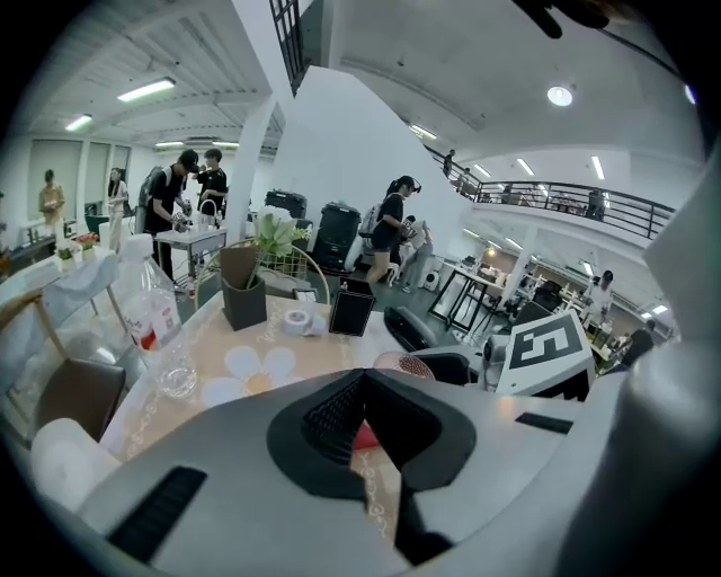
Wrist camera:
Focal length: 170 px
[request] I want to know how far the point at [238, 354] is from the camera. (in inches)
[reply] 10.4 inches.
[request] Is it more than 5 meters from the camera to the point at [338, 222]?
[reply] No.
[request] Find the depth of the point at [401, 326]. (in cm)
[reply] 45.9 centimeters.
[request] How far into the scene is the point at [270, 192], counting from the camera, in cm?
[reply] 192.6 centimeters.
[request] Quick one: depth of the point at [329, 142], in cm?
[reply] 226.7 centimeters.
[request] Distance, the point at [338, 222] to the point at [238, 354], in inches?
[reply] 92.7 inches.
